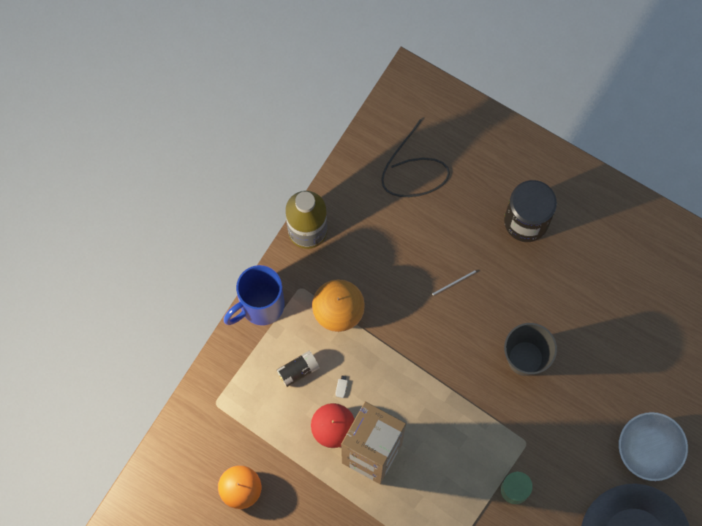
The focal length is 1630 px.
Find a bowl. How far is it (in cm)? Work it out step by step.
Pixel: (653, 446)
Edge pixels: (628, 421), (677, 470)
Size in pixels = √((677 - 628)² + (470 - 421)²) = 69 px
Actual size ≈ 10.7 cm
Depth = focal length · actual size / size in pixels = 1630 · 10.7 / 69 = 252.8 cm
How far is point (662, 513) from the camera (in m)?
2.55
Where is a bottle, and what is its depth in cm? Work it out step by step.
Pixel: (306, 219)
Edge pixels: (287, 221), (326, 217)
Size in pixels = √((326 - 287)² + (221 - 217)²) = 39 px
Actual size ≈ 6.2 cm
Depth = focal length · actual size / size in pixels = 1630 · 6.2 / 39 = 259.1 cm
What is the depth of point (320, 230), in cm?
260.2
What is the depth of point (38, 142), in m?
3.36
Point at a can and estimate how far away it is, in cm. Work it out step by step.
Pixel: (530, 210)
Edge pixels: (508, 204), (551, 218)
Size in pixels = √((551 - 508)² + (218 - 204)²) = 45 px
Actual size ≈ 7.1 cm
Depth = focal length · actual size / size in pixels = 1630 · 7.1 / 45 = 257.2 cm
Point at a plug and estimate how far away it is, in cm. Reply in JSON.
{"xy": [341, 387], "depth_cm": 260.3}
